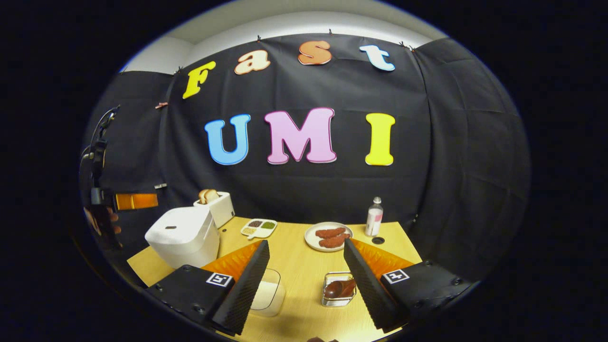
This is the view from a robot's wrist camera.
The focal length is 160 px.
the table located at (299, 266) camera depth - 42.1cm
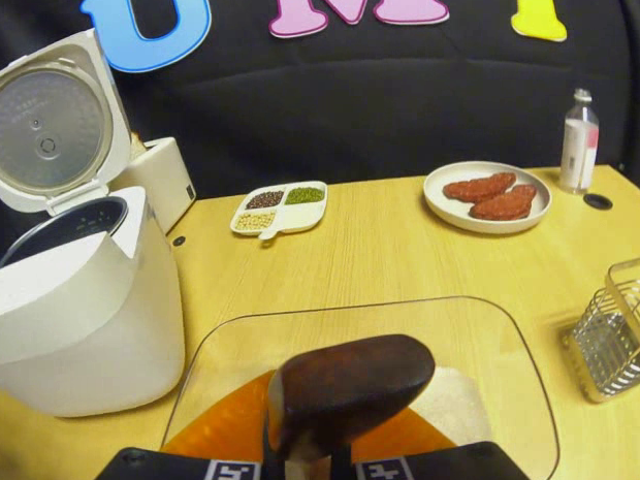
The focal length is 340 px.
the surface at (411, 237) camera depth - 43.1cm
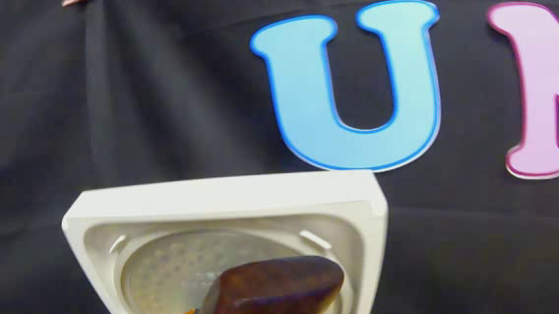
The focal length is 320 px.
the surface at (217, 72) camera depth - 54.7cm
